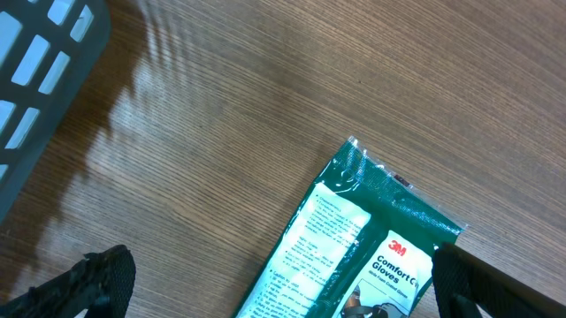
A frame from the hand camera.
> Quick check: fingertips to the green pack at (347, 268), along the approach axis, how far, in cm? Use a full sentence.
Only counting the approach direction, the green pack at (347, 268) is forward of the fingertip plane by 10.0cm.
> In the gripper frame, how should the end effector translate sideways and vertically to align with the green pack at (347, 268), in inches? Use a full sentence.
Aligning the claw with the green pack at (347, 268) in the gripper's own frame takes 2.0in to the right and 4.4in down.
